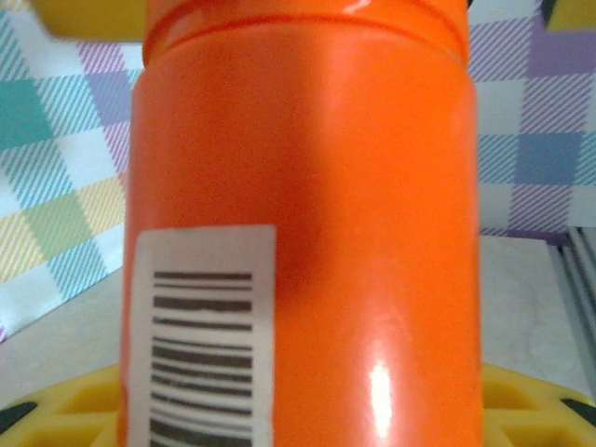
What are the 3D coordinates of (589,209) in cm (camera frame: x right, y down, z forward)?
(49.6, -2.6, 60.6)

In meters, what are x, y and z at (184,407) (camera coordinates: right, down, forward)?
(-0.015, 0.025, 0.049)

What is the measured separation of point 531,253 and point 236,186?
644mm

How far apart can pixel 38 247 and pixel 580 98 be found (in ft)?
2.84

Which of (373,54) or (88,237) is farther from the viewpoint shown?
(88,237)

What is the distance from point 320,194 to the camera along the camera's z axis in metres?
0.05

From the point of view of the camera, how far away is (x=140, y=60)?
71.3cm

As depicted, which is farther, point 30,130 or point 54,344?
point 30,130

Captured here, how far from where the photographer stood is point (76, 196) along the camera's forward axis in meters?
0.61

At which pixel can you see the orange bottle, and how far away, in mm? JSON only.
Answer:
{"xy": [308, 233], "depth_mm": 48}

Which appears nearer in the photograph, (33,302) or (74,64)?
(33,302)

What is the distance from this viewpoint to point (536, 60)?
1.835ft

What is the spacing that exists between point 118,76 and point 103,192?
217 millimetres

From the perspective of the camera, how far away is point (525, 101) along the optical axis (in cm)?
58.6

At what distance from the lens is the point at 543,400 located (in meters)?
0.06

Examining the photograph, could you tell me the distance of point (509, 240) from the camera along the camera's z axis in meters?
0.61

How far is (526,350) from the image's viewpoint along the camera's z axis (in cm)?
39.2

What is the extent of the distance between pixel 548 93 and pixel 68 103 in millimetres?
769
